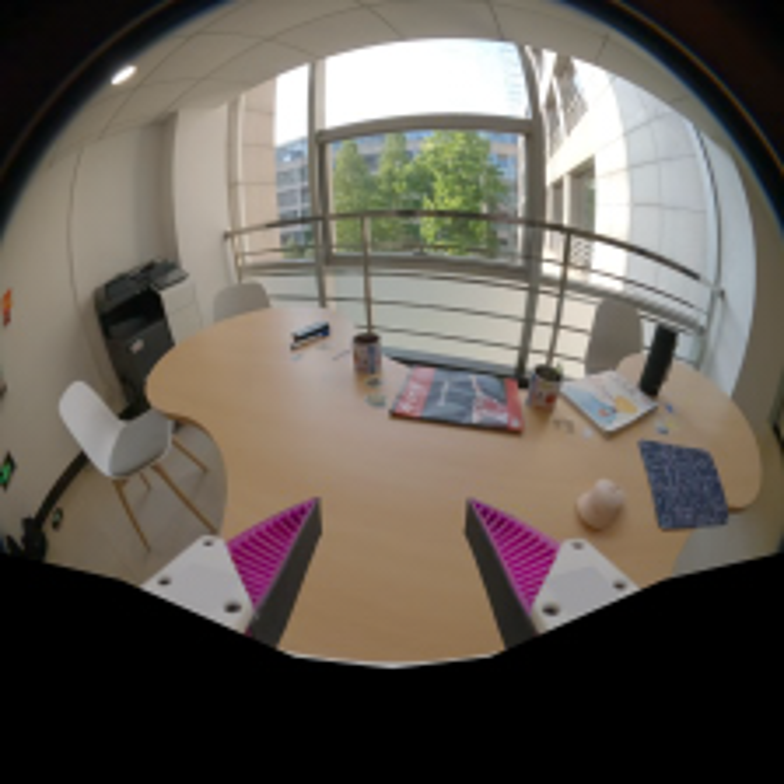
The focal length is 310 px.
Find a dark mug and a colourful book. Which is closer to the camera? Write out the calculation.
Dark mug: pixel (544, 386), depth: about 60.0 cm
Colourful book: pixel (456, 397), depth: about 68.9 cm
Comparison: 60.0 < 68.9
Closer to the camera: dark mug
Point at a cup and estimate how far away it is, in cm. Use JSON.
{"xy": [365, 355], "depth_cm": 76.6}
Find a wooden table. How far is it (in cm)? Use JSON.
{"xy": [386, 474], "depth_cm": 51.3}
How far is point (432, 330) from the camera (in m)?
2.140
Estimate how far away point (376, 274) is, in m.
2.064
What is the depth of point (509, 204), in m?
1.518
